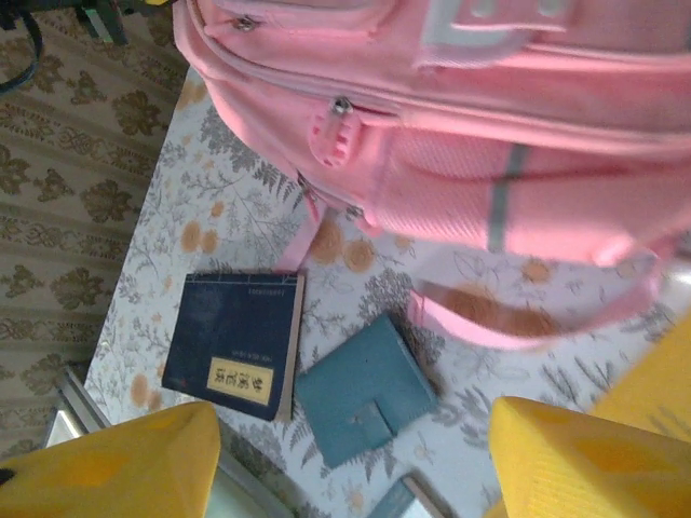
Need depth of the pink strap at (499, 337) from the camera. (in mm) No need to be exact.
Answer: 276 mm
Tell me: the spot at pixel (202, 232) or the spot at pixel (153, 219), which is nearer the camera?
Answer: the spot at pixel (202, 232)
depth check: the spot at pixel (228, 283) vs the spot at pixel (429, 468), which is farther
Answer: the spot at pixel (228, 283)
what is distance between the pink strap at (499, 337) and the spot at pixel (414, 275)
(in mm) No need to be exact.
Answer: 78 mm
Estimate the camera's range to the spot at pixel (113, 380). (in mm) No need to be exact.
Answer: 565 mm
